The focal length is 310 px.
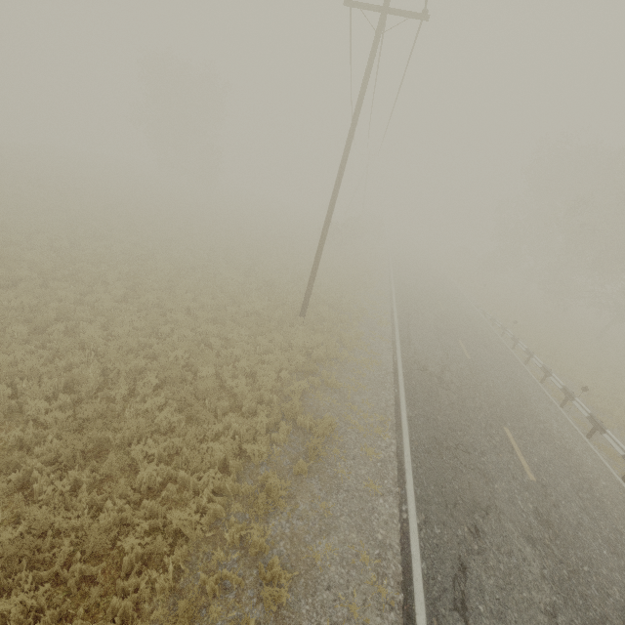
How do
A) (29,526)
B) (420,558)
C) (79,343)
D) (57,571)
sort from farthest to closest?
1. (79,343)
2. (420,558)
3. (29,526)
4. (57,571)

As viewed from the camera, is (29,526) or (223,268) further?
(223,268)

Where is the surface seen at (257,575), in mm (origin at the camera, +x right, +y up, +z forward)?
(-926, -4418, 5246)

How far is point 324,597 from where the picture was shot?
523cm

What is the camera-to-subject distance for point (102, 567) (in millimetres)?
4895

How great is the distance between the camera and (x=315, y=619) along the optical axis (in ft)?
16.2

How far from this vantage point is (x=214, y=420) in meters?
7.73

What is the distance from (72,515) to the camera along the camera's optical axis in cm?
521

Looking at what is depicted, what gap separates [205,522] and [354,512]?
10.1 ft

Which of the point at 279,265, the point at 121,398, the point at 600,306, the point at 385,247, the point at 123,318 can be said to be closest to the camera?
the point at 121,398

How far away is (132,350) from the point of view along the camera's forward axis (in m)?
9.59

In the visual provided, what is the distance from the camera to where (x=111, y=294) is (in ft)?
39.2

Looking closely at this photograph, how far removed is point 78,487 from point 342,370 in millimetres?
8205

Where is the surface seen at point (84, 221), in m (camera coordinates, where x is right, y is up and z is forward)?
(-13.31, 5.33, 18.23)

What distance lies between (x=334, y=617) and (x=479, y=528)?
3862mm

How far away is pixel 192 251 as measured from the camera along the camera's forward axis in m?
18.8

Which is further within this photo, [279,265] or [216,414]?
[279,265]

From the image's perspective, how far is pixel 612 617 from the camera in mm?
5926

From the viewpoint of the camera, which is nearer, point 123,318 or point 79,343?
point 79,343
